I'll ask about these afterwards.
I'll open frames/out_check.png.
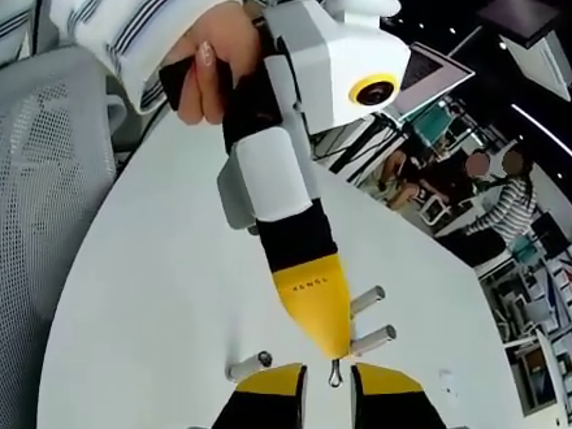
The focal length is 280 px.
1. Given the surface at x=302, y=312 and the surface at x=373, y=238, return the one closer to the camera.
surface at x=302, y=312
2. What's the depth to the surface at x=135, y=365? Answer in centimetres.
18
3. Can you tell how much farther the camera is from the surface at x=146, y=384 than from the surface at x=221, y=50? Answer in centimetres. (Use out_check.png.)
5
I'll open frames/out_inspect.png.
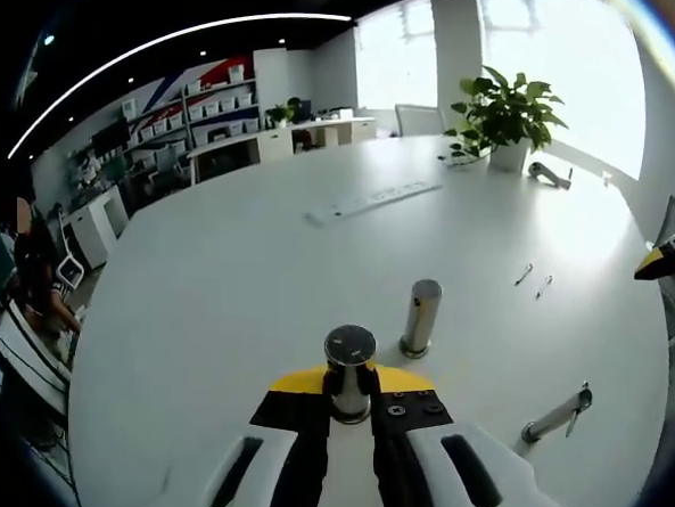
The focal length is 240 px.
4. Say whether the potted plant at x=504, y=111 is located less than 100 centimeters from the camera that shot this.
yes
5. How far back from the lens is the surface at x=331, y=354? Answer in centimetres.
9
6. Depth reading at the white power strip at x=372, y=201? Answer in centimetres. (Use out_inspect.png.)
43
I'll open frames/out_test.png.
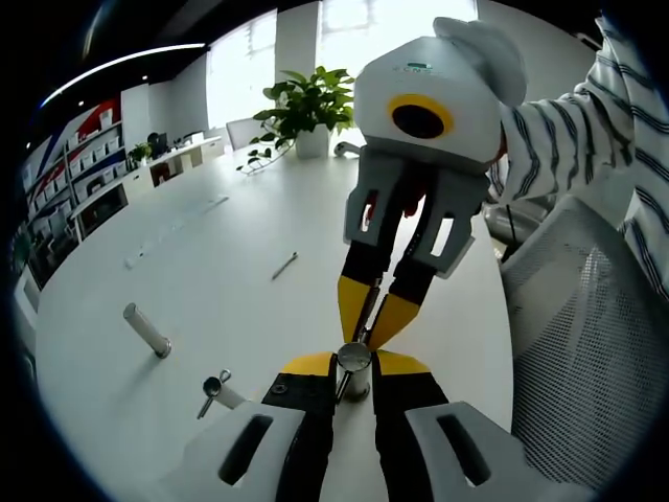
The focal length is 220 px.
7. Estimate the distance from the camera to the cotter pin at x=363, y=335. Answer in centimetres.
14
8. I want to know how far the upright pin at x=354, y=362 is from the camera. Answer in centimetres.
12
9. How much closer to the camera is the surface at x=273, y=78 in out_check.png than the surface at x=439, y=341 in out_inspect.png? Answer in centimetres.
8
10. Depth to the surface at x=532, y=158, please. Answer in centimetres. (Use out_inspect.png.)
69
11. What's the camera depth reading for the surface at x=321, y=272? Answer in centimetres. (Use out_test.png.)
27
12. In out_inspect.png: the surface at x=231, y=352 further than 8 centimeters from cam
yes
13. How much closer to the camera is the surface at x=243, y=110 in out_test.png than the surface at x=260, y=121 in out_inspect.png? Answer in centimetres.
177
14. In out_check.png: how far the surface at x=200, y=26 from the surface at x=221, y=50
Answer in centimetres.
2
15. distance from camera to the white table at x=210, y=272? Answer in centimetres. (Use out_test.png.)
26
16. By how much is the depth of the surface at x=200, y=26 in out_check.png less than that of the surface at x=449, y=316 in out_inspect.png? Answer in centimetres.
8
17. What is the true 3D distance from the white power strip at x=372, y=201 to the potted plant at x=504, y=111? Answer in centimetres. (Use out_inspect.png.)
58
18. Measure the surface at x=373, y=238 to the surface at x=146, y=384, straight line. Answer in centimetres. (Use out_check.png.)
49
